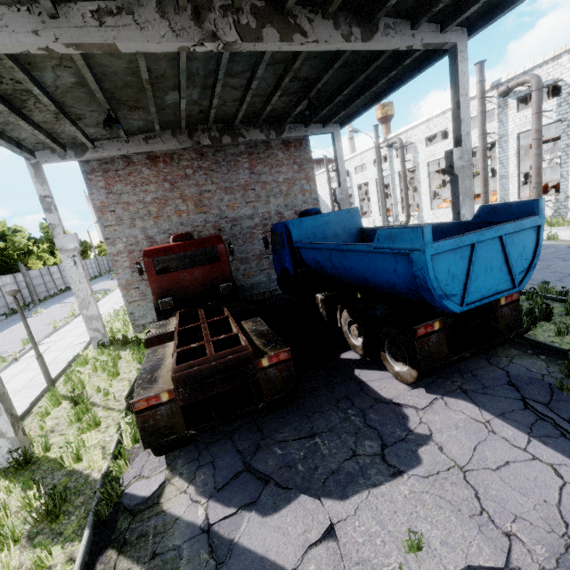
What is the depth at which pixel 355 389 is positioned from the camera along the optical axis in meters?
6.12

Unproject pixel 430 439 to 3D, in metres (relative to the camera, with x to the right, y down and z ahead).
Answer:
(2.31, 2.45, 4.53)

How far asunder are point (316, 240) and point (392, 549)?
8186 millimetres

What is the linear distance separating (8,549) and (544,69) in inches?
1316

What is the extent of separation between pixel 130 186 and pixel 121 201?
77cm

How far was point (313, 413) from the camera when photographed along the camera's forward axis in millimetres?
5637

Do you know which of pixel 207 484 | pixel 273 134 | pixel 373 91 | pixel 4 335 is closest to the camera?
pixel 207 484

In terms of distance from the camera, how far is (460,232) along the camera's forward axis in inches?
266

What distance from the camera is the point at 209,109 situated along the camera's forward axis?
10922 millimetres

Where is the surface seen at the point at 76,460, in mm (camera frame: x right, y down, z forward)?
(-4048, 3392, 5523)

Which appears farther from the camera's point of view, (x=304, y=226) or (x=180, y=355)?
(x=304, y=226)

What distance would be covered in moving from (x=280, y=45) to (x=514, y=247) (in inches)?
257

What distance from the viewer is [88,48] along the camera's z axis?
5.43 meters

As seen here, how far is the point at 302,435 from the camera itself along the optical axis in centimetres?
507

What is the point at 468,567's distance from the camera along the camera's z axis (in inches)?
114

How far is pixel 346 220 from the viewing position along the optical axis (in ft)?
34.0

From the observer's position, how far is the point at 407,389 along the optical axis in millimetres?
5805

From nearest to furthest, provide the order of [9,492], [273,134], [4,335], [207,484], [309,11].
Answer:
[207,484] → [9,492] → [309,11] → [273,134] → [4,335]

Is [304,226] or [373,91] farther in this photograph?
[373,91]

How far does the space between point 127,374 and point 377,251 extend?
843cm

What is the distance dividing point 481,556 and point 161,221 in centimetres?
1401

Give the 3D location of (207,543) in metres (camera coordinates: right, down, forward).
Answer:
(-0.98, 3.30, 3.64)

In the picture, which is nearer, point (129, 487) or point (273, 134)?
point (129, 487)
